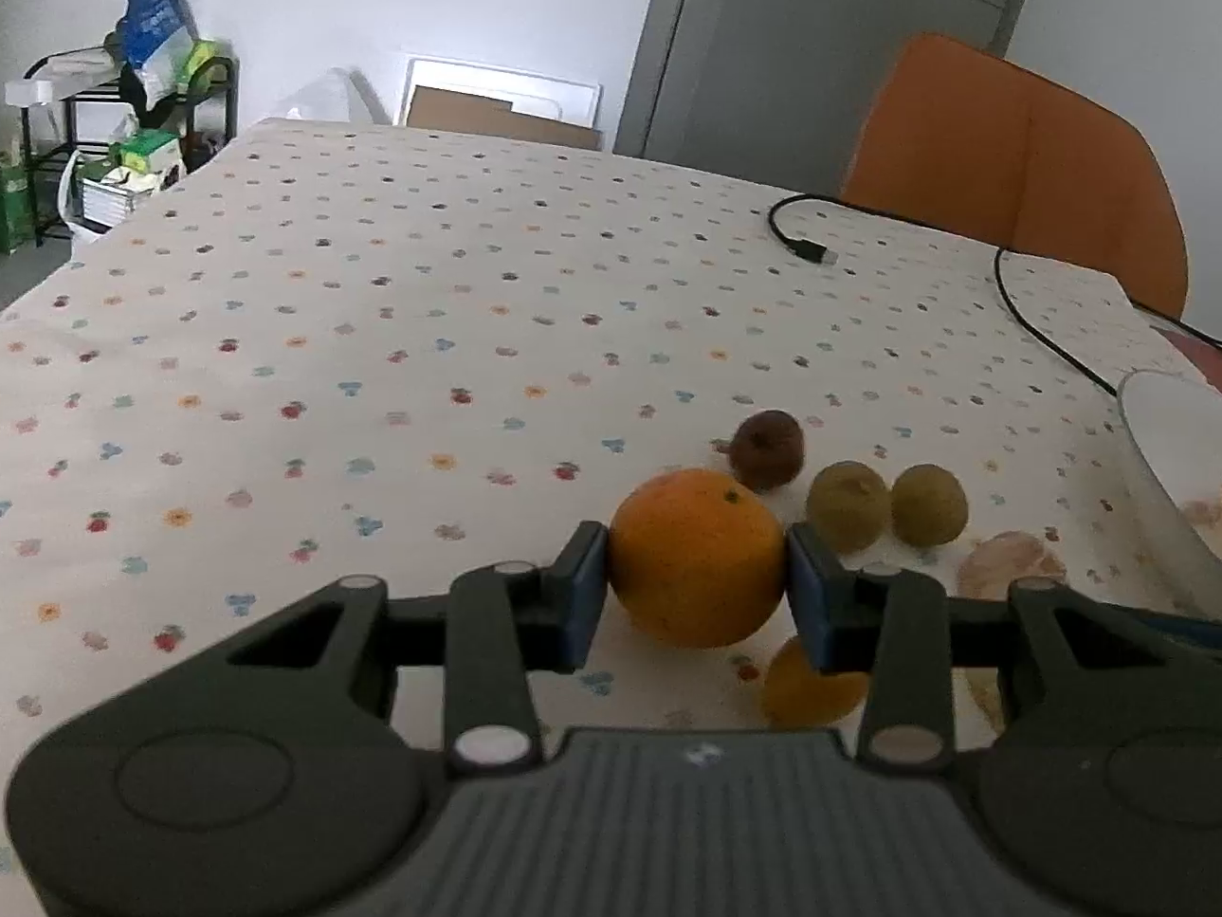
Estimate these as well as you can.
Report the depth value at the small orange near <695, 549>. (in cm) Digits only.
13.8
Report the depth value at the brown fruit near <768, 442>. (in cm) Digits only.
22.0
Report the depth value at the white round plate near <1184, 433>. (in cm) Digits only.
30.9
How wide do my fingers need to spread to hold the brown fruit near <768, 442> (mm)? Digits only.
24
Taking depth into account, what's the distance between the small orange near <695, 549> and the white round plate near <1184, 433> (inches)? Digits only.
12.0
